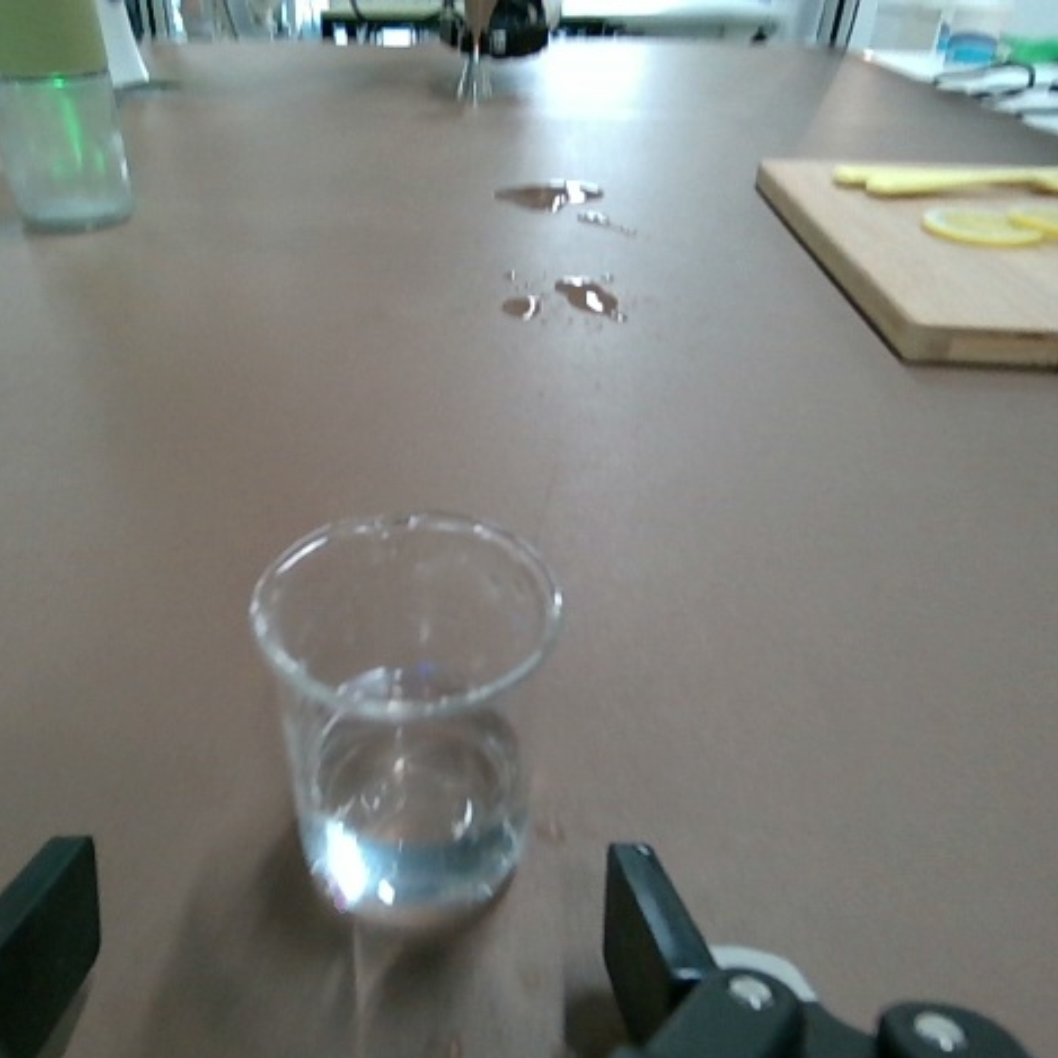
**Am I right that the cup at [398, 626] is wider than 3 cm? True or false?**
true

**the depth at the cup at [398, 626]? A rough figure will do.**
I'd estimate 0.22 m.

